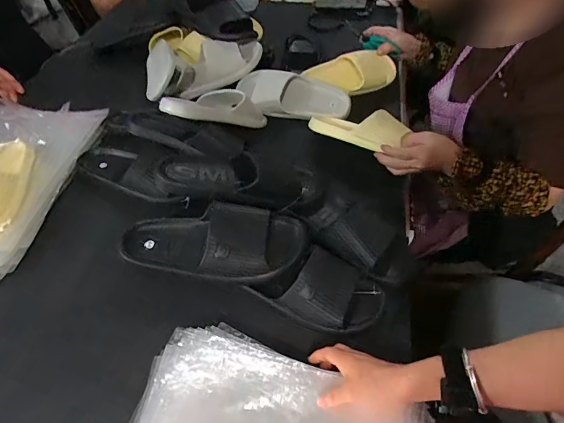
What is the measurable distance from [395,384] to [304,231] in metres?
0.271

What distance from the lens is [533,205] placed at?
0.756 m

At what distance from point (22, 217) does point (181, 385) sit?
1.479 ft

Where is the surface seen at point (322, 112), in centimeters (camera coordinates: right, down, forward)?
(9.3, -22.7, 90.8)

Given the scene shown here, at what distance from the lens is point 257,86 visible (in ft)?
2.940

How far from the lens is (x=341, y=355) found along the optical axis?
1.630ft

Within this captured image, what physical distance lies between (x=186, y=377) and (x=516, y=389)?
14.39 inches

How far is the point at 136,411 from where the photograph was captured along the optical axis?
0.495 meters

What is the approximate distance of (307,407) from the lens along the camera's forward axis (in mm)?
482

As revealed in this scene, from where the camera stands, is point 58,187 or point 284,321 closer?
point 284,321

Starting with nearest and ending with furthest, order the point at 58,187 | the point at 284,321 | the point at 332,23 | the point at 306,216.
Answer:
the point at 284,321 → the point at 306,216 → the point at 58,187 → the point at 332,23

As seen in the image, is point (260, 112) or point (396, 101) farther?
point (396, 101)

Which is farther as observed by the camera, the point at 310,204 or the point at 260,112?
the point at 260,112

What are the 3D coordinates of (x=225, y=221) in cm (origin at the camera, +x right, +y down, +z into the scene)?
(-8.6, 1.5, 60.4)

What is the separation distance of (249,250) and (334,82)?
23.85 inches

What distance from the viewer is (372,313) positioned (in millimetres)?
576

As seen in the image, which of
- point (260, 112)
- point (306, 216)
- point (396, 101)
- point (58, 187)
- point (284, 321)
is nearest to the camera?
point (284, 321)

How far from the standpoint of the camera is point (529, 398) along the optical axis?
37.4 cm

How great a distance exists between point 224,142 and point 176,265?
0.283 meters

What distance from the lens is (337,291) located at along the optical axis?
0.591 m

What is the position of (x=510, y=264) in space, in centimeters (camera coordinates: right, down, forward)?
(61.7, 14.4, 106.8)

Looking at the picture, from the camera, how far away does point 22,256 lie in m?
0.664

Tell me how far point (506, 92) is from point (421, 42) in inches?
11.63
